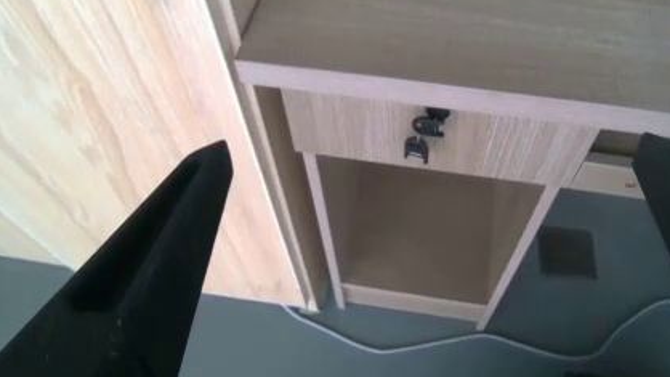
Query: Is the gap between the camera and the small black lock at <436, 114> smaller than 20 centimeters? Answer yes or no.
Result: no
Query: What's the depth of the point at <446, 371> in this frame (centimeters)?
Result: 99 centimeters
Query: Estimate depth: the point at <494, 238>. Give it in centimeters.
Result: 92 centimeters
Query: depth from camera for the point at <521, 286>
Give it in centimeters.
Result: 106 centimeters
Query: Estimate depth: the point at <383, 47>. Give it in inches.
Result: 18 inches
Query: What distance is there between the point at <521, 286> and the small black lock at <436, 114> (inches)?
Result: 28 inches
